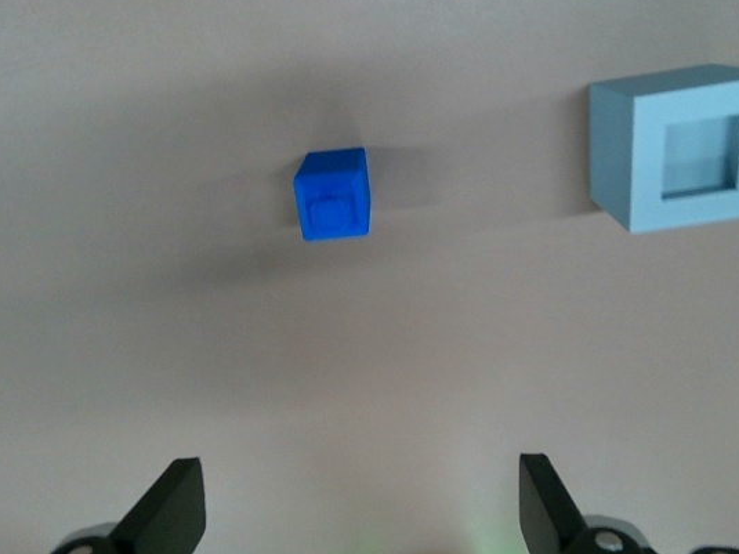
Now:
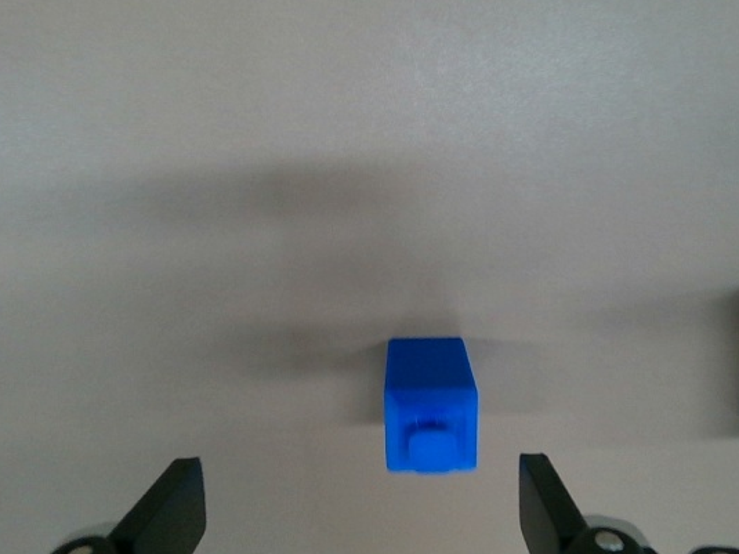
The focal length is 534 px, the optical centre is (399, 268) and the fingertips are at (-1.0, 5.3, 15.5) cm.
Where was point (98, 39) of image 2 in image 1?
out of view
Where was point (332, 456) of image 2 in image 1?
[274, 253]
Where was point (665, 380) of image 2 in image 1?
[526, 170]
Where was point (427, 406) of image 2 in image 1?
[325, 185]
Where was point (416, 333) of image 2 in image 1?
[328, 147]
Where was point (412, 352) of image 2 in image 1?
[321, 157]
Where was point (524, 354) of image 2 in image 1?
[413, 157]
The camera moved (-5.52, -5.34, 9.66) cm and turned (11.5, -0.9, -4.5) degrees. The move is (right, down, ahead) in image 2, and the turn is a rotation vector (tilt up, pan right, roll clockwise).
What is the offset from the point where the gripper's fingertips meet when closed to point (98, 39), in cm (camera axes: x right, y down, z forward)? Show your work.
Same point in image 1: out of view, so can't triangulate
Depth ~ 28.3 cm
Right of the camera ~ -16.2 cm
Down from the camera ~ -12.3 cm
From the fingertips = (right, down, depth) - fingertips = (-16.2, -12.3, 28.3) - (-1.0, 5.3, 15.5) = (-15.2, -17.6, 12.8) cm
Between the fingers? no
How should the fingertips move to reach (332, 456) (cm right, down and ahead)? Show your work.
Same point in image 1: (274, 253)
Lens distortion: small
Corrected for the turn = (274, 253) rotated by (-11.5, 0.9, 4.5) degrees = (279, 351)
Shift in y = 351 - 456 = -105 px
Pixels from centre = 351 - 268 = 83 px
Depth = (focal length * move down - pixels from centre * move ahead) / shift = (534 * (-5.34) - 83 * 9.66) / (-105) = (-2851.56 - 801.78) / (-105) = -3653.34 / (-105) = 34.8 cm
Right of the camera = (x - centre x) * depth / focal length = (332 - 399) * 34.8 / 534 = -4.4 cm
Down from the camera = (y - centre y) * depth / focal length = (456 - 268) * 34.8 / 534 = 12.3 cm
From the fingertips = (right, down, depth) - fingertips = (-4.4, 12.3, 34.8) - (-1.0, 5.3, 15.5) = (-3.4, 7.0, 19.3) cm
Between the fingers? no
